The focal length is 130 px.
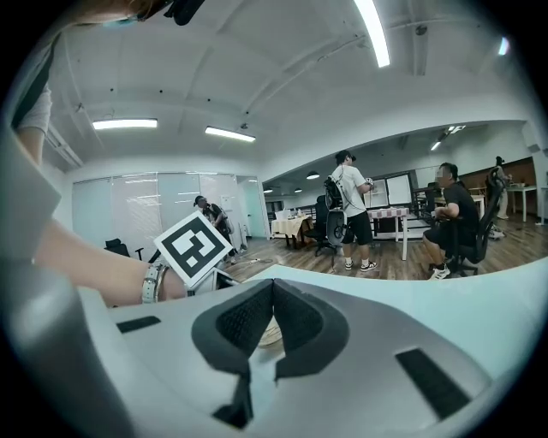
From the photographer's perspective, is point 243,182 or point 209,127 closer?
point 209,127

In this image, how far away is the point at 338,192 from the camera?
1.504 m

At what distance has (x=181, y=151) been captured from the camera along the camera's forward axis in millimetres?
2880

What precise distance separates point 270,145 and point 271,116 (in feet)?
3.450

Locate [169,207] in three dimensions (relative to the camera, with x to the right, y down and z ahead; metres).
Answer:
(-2.500, -0.233, 2.616)

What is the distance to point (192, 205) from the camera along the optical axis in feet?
9.884

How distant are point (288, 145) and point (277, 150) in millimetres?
427

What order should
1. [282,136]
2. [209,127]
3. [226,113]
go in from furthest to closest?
[282,136]
[226,113]
[209,127]

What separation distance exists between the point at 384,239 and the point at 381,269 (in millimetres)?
1265

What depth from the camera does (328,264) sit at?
6.237 ft

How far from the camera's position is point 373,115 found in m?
1.944

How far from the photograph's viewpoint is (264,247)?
3765mm

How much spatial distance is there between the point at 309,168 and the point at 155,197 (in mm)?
5211

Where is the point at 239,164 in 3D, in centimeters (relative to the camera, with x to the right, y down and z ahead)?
(-113.6, -176.7, 409.4)

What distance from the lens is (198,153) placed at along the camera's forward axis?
3182 mm

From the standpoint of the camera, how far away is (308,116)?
9.791ft

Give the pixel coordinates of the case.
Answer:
(272, 336)
